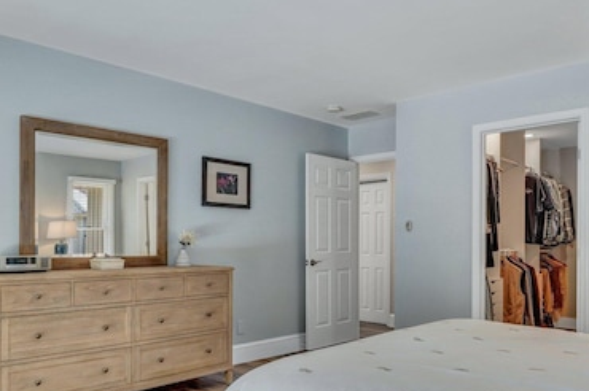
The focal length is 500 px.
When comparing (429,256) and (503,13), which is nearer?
(503,13)

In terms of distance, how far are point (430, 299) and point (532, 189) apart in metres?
1.93

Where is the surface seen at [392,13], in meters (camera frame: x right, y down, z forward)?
(0.56, -1.02, 2.92)

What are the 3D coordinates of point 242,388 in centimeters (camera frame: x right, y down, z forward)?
(-16, 61, 155)

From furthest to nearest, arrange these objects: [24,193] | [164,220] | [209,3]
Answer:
[164,220] > [24,193] > [209,3]

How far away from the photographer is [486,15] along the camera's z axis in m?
2.92

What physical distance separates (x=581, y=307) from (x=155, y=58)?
3.54 m

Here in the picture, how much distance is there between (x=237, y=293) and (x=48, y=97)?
2.17 metres

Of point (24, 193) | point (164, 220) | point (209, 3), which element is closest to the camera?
point (209, 3)

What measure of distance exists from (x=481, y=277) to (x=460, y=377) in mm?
2703

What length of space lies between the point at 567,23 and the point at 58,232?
3.49 m

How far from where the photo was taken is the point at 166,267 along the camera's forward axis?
3.73 m

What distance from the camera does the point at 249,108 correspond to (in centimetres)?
479

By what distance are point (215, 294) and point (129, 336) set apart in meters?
0.71

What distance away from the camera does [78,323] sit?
3.05 m

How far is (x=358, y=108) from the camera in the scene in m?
4.97

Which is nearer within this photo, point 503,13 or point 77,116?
point 503,13

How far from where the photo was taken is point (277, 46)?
11.3 feet

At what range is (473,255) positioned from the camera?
4040 millimetres

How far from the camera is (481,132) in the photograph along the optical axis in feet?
13.5

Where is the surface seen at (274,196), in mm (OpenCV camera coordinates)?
(-186, 20, 4935)

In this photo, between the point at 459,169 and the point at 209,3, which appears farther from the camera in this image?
the point at 459,169

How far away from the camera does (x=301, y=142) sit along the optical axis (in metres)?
5.21
